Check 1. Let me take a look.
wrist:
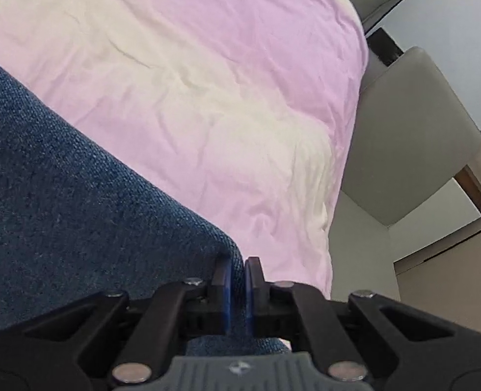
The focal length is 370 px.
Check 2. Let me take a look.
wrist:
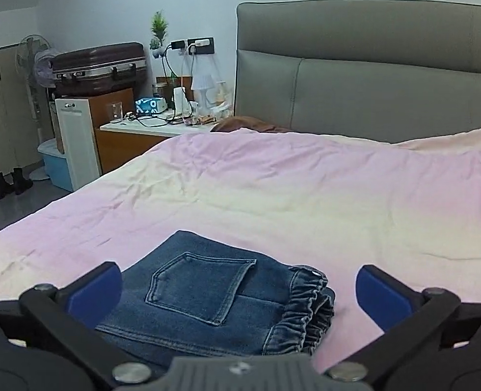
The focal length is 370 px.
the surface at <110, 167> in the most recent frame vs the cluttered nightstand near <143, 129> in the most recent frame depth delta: 27.5 cm
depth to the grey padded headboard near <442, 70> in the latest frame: 103.5 cm
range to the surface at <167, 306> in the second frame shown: 47.9 cm
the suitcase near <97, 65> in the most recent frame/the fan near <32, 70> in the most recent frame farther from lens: the fan
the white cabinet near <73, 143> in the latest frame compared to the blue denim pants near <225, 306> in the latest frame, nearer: the blue denim pants
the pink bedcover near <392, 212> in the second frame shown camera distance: 73.6 cm
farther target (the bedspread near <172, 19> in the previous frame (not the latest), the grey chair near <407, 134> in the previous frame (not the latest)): the grey chair
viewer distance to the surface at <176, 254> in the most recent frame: 59.0 cm
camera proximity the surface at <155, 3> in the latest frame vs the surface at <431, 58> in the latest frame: the surface at <431, 58> in the latest frame
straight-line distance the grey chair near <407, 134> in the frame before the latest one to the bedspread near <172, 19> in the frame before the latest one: 69.0 cm
